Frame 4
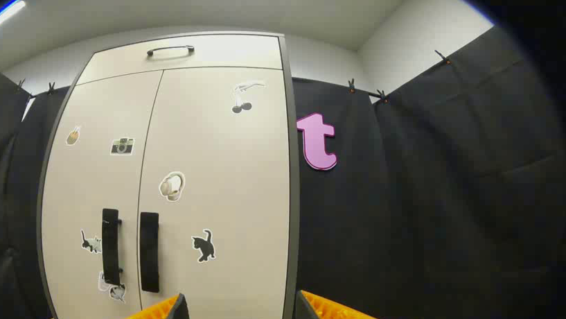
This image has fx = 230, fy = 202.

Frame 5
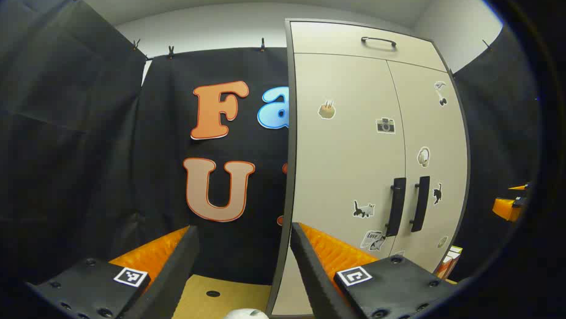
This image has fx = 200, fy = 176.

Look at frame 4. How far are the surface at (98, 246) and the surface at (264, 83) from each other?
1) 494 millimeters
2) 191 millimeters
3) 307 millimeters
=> 1
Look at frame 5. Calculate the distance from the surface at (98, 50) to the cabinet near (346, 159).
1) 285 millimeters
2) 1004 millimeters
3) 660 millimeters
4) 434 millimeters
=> 2
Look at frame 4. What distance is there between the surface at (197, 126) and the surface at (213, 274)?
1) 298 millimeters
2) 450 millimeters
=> 1
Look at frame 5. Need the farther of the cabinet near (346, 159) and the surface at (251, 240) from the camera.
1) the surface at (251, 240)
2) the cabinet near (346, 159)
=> 1
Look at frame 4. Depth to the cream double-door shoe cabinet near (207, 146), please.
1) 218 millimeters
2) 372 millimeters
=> 2
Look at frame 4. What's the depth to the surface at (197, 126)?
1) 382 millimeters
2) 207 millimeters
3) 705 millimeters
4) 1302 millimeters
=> 1
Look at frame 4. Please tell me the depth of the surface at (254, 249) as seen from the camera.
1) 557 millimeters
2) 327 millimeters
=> 2
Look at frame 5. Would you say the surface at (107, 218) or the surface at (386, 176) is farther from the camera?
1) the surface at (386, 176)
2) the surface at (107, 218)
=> 2
